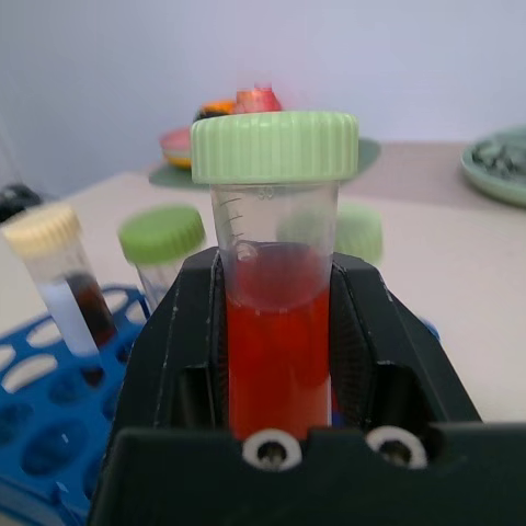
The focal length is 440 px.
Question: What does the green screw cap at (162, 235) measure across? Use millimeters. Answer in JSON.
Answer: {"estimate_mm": 32}

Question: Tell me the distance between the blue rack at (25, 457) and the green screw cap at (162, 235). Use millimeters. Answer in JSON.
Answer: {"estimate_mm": 103}

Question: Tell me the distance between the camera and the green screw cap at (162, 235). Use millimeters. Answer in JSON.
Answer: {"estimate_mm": 161}

